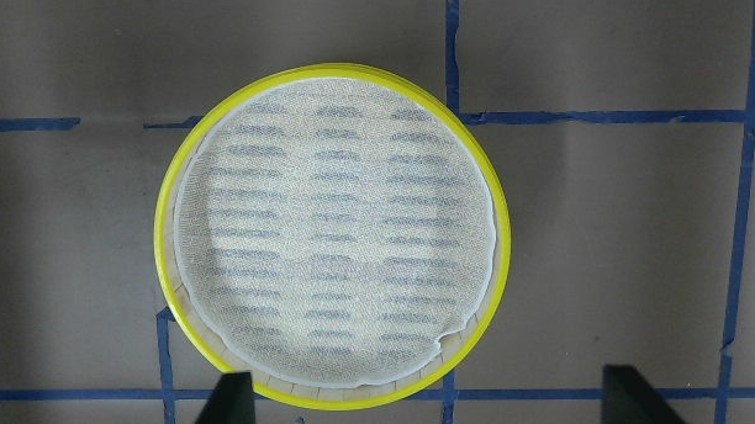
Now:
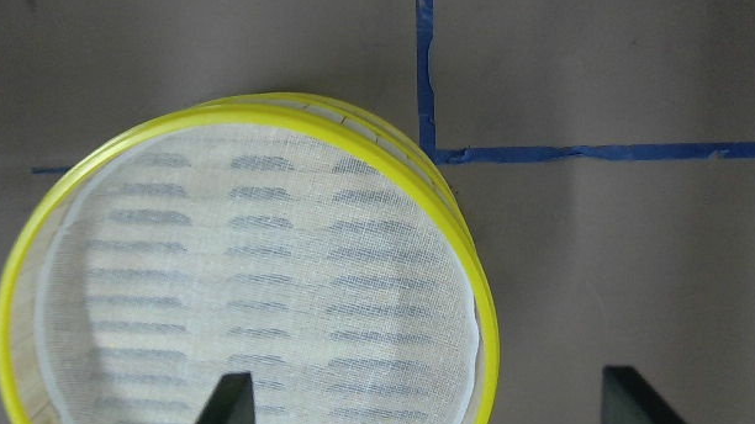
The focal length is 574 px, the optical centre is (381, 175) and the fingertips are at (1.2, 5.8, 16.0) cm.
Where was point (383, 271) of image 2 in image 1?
[425, 192]
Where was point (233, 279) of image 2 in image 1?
[317, 197]
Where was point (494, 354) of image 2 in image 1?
[506, 254]
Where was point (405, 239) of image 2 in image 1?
[442, 168]
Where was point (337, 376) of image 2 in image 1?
[390, 270]
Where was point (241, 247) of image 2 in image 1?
[323, 173]
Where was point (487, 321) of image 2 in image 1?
[503, 226]
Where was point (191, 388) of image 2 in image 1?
[282, 280]
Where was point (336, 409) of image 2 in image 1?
[389, 296]
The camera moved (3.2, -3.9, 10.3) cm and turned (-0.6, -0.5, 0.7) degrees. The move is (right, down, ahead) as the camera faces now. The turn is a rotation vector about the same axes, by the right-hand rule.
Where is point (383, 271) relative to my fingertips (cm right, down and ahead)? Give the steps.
Match in image 1: (425, 192)
Lens distortion: small
With the camera's turn undone = (425, 192) rotated by (0.6, 0.5, -0.7) degrees = (430, 185)
Shift in y = 185 − 271 = -86 px
Pixels from centre = 185 − 175 = 10 px
Depth = (focal length × move down − pixels from centre × move ahead) / shift = (574 × (-3.9) − 10 × 10.3) / (-86) = (-2238.6 − 103) / (-86) = -2341.6 / (-86) = 27.2 cm
Right of the camera = (x − centre x) × depth / focal length = (383 − 381) × 27.2 / 574 = 0.1 cm
Down from the camera = (y − centre y) × depth / focal length = (271 − 175) × 27.2 / 574 = 4.5 cm
From the fingertips = (right, down, depth) − fingertips = (0.1, 4.5, 27.2) − (1.2, 5.8, 16.0) = (-1.1, -1.3, 11.2) cm
Between the fingers? no
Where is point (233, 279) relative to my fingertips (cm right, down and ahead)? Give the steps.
Match in image 1: (317, 197)
Lens distortion: small
With the camera's turn undone = (317, 197) rotated by (0.6, 0.5, -0.7) degrees = (322, 192)
Shift in x = 322 − 233 = 89 px
Pixels from centre = 322 − 381 = -59 px
Depth = (focal length × move right − pixels from centre × move ahead) / shift = (574 × 3.2 − (-59) × 10.3) / 89 = (1836.8 − (-607.7)) / 89 = 2444.5 / 89 = 27.5 cm
Right of the camera = (x − centre x) × depth / focal length = (233 − 381) × 27.5 / 574 = -7.1 cm
Down from the camera = (y − centre y) × depth / focal length = (279 − 175) × 27.5 / 574 = 5.0 cm
From the fingertips = (right, down, depth) − fingertips = (-7.1, 5.0, 27.5) − (1.2, 5.8, 16.0) = (-8.3, -0.8, 11.5) cm
Between the fingers? no
